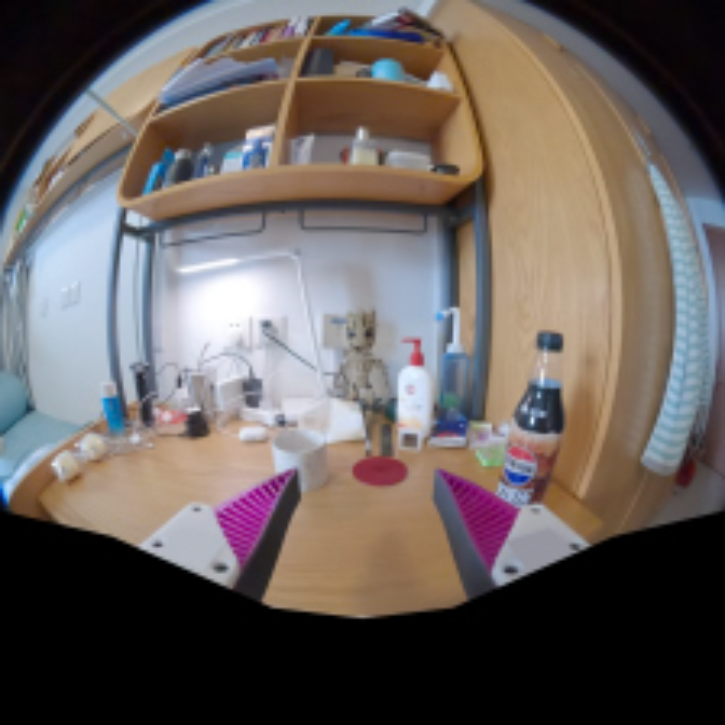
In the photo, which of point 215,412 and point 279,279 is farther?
point 279,279

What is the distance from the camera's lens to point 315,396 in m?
0.763

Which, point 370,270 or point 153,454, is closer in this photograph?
point 153,454

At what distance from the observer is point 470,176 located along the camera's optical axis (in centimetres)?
45.8

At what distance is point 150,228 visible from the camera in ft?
1.643

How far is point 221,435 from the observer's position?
0.544m

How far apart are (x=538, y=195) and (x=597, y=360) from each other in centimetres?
29.3

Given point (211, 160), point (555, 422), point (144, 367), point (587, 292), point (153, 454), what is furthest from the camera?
point (211, 160)

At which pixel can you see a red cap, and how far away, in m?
(412, 354), 0.540 m

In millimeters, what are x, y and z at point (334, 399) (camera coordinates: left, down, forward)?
(59, 78, 567)

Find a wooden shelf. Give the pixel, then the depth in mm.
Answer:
[309, 131], 601 mm

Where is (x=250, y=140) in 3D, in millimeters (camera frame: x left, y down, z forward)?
(243, -470, 423)

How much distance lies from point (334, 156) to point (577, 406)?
0.832 metres

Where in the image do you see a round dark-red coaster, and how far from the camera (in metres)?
(380, 470), 0.432 metres

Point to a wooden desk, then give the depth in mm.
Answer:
[357,535], 289 mm

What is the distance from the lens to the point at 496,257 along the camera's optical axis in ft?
1.728

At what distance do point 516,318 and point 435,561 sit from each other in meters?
0.439

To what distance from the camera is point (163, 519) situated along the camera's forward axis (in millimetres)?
259

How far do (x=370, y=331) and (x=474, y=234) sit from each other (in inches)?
12.71

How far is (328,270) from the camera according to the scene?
72.0cm

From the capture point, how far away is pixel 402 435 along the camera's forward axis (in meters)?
0.506

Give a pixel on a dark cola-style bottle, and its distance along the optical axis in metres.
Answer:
(538, 425), 0.226 metres

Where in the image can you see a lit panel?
(208, 267)
